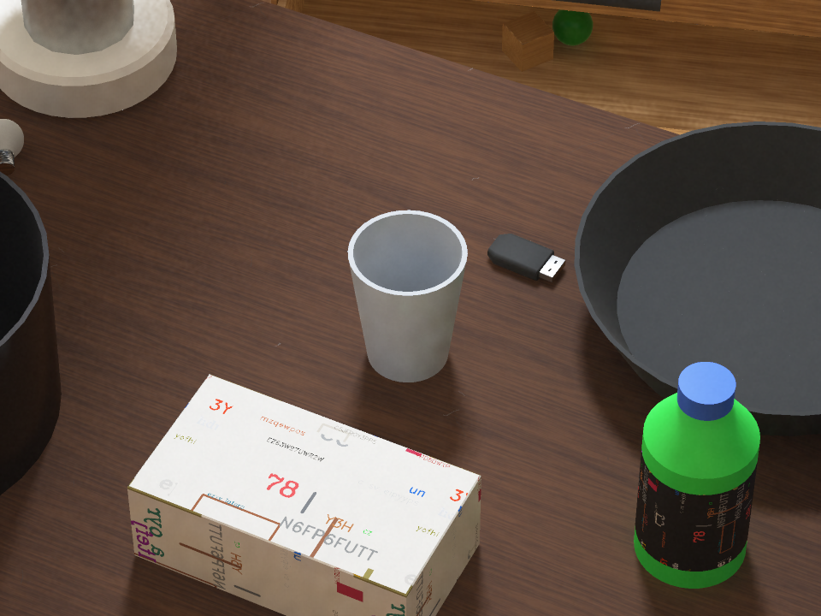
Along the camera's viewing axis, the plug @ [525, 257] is 1.8 m out.
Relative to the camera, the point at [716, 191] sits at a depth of 1.8 m.
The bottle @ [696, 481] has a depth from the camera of 1.6 m.
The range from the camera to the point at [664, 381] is 1.7 m.
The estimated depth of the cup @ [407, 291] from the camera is 1.7 m.
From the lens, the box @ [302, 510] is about 1.6 m away.
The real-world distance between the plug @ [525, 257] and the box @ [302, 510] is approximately 0.3 m.
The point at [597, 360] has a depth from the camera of 1.7 m.
